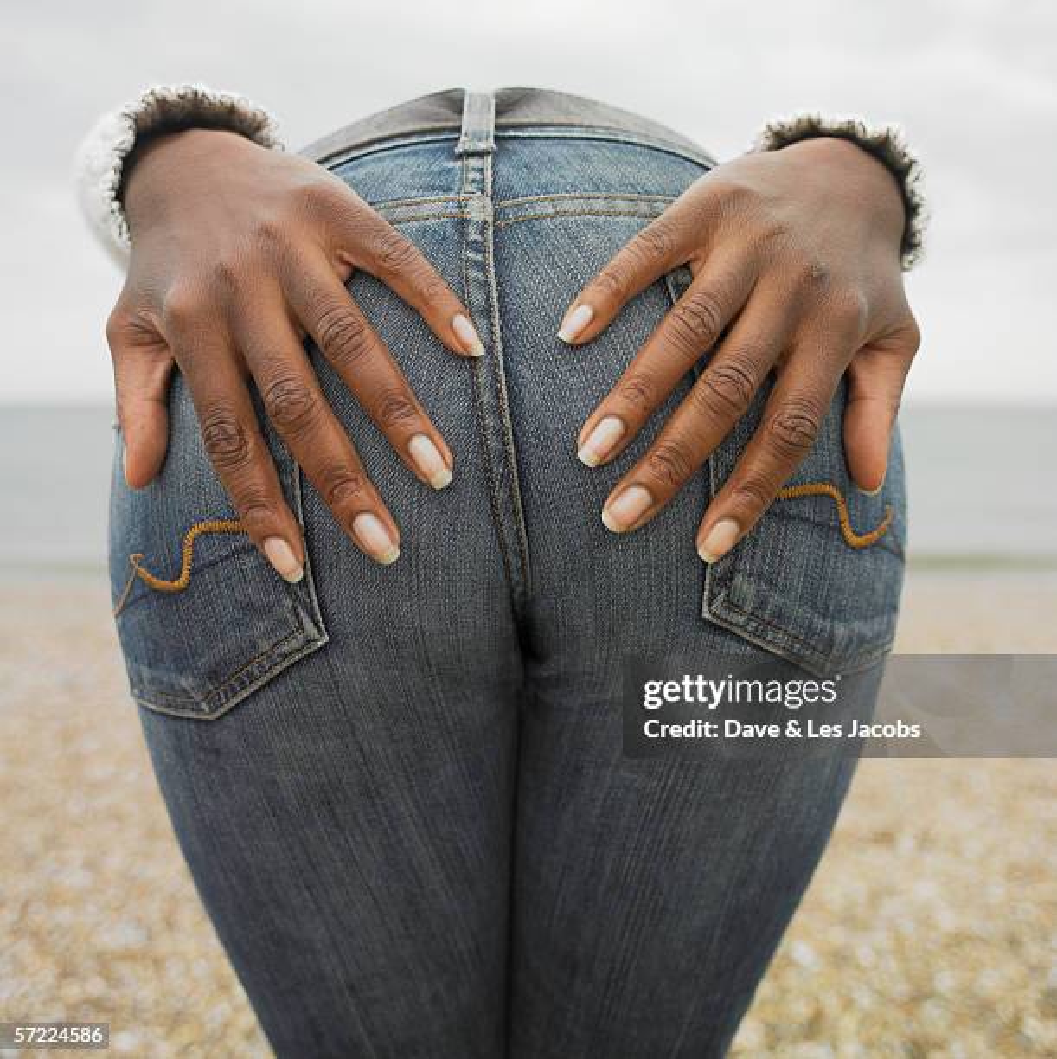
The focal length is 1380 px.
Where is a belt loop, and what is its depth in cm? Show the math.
Position in the image: (476, 123)
Opposite edges: (474, 153), (480, 92)
Size in the image = √((480 − 474)² + (153 − 92)²) = 61 px
True size ≈ 2.7 cm
Depth = focal length × true size / size in the image = 1380 × 2.7 / 61 = 61.1 cm
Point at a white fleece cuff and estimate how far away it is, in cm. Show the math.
Position in the image: (147, 121)
Opposite edges: (78, 196), (234, 94)
Size in the image = √((234 − 78)² + (196 − 94)²) = 186 px
True size ≈ 8.4 cm
Depth = focal length × true size / size in the image = 1380 × 8.4 / 186 = 62.3 cm
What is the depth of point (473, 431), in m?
0.57
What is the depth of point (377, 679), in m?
0.58
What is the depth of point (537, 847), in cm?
64.7
